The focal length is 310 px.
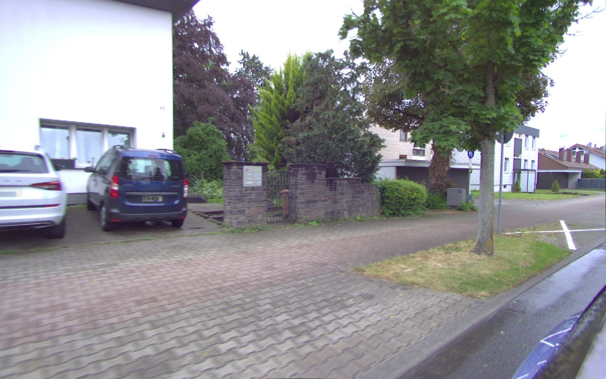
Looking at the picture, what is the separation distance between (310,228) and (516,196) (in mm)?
24660

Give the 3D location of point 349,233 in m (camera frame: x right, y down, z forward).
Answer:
(1.25, 1.14, 7.72)

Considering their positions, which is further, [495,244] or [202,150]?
[202,150]

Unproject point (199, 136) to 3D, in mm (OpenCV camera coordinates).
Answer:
(-5282, -2523, 16663)

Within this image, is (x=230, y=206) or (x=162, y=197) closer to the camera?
(x=162, y=197)

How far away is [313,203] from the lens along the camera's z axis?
9.31 m

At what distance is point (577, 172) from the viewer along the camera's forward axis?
41510mm

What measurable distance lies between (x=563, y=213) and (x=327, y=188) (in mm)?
12632

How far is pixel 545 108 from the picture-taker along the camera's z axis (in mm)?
15558

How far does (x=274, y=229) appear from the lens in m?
7.88

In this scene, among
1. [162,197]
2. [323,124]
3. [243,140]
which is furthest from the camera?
[243,140]

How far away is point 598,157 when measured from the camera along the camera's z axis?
67.5 m

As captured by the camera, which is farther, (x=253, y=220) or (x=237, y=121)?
(x=237, y=121)

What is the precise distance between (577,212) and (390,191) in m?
10.7

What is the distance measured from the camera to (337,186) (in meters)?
9.89

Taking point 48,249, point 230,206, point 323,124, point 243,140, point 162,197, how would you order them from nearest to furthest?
1. point 48,249
2. point 162,197
3. point 230,206
4. point 323,124
5. point 243,140

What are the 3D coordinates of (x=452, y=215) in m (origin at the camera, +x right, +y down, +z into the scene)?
(6.16, 1.13, 12.55)

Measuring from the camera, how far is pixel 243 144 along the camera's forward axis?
34535 millimetres

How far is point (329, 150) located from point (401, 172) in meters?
10.2

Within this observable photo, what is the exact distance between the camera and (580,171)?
135 ft

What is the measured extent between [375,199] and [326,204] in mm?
2611

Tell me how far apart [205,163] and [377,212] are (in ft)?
29.0

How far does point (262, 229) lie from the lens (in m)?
7.82
